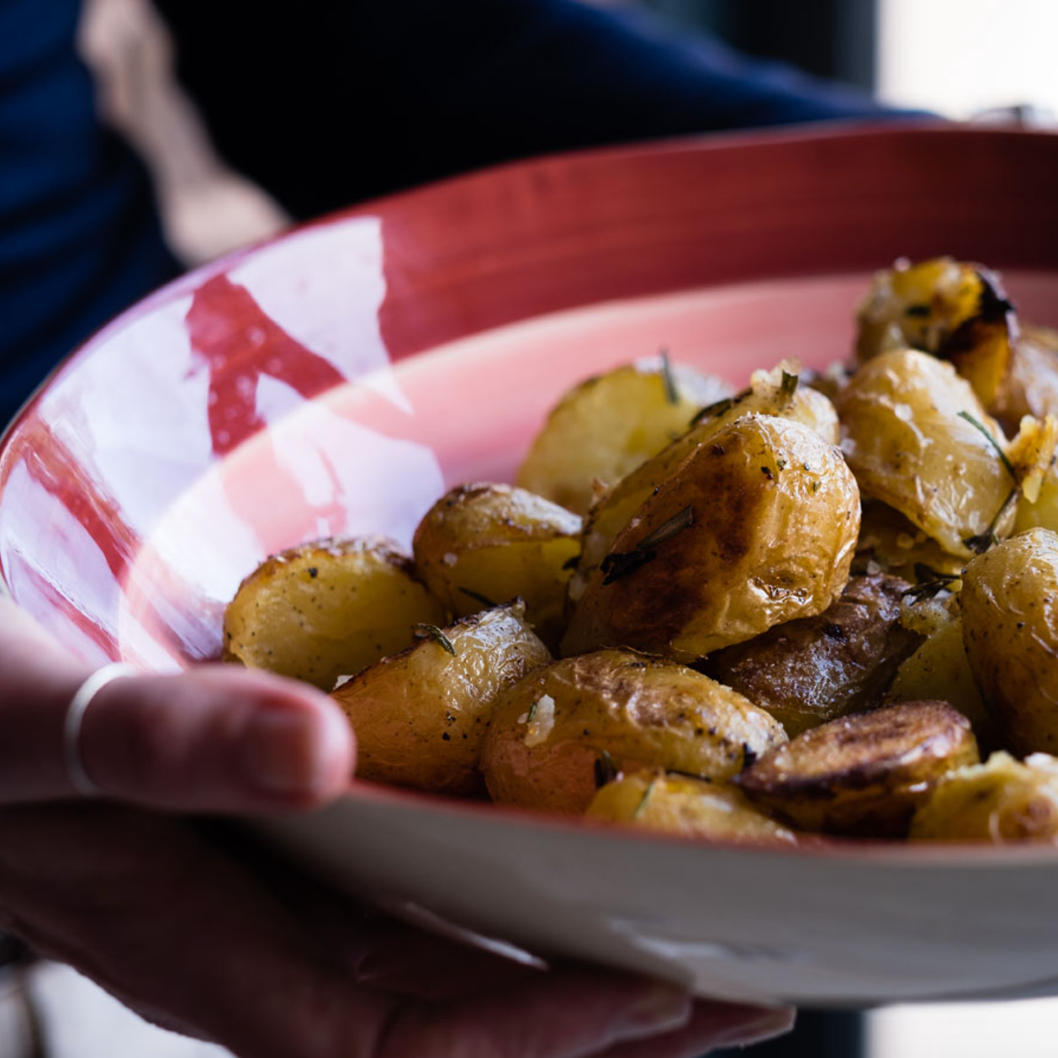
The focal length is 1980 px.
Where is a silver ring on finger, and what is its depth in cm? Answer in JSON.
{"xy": [78, 718], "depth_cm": 28.0}
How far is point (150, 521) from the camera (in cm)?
39.3
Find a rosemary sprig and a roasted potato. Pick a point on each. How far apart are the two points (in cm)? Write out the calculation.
Rosemary sprig: at (644, 547), depth ≈ 32.7 cm
Roasted potato: at (615, 729), depth ≈ 30.7 cm
Offset across the image ≈ 2.9 cm
Depth offset = 32.7 - 30.7 = 2.0 cm
Total distance = √(offset across the image² + depth offset²) = √(2.9² + 2.0²) = 3.5 cm
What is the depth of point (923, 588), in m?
0.345
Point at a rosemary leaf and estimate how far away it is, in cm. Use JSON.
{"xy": [991, 442], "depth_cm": 36.3}
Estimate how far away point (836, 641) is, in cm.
33.5
